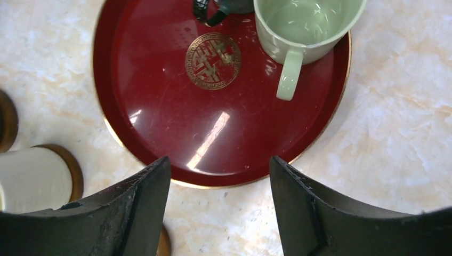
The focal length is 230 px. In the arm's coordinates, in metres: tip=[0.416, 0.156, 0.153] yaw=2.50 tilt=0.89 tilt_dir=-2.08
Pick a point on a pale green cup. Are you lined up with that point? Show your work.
Pale green cup: pixel (301, 26)
Where the gripper would land if it went straight down: (239, 147)
Error right in the image ≈ 0.072 m
Error up in the image ≈ 0.139 m
Image right, in the arm's axes = (cos(yaw), sin(yaw)) = (cos(2.50), sin(2.50)) = (-0.801, 0.598)
Image up, in the arm's axes = (-sin(yaw), cos(yaw)) = (-0.598, -0.801)
Move = error right * image right + error up * image up = 0.072 * (-0.801, 0.598) + 0.139 * (-0.598, -0.801) = (-0.141, -0.068) m
New position = tip + move = (0.416, 0.156) + (-0.141, -0.068) = (0.275, 0.088) m
Distance to move = sqrt((-0.141)^2 + (-0.068)^2) = 0.157 m
Lined up (within 0.02 m)? 0.157 >= 0.02, so no
